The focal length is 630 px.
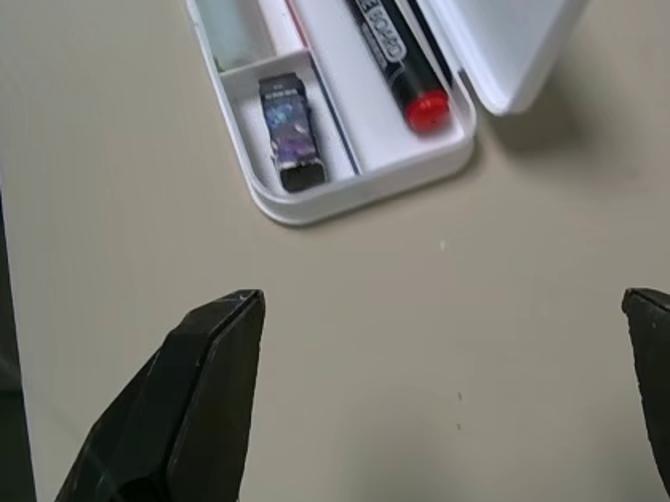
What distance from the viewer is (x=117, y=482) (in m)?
0.076

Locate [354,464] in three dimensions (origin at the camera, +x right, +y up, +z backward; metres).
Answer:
(0.006, -0.066, -0.194)

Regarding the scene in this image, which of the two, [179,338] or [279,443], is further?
[279,443]

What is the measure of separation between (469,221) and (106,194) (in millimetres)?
133

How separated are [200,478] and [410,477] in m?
0.116

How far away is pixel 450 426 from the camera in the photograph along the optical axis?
0.641ft

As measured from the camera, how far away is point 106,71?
26.4 centimetres

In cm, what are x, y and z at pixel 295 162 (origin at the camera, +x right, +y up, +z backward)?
(-1.4, 3.1, -22.4)

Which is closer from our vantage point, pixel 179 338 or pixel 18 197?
pixel 179 338

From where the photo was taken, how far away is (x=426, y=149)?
0.234 m

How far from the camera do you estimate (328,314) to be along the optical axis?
0.705ft

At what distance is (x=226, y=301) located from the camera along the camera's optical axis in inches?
4.58

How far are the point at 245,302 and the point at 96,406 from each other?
11.8cm

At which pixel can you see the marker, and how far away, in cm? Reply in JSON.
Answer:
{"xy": [373, 11], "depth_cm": 24.8}

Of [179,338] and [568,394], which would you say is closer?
[179,338]

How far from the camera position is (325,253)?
0.225m

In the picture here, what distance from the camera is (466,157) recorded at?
230mm

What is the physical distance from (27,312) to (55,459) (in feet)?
0.169
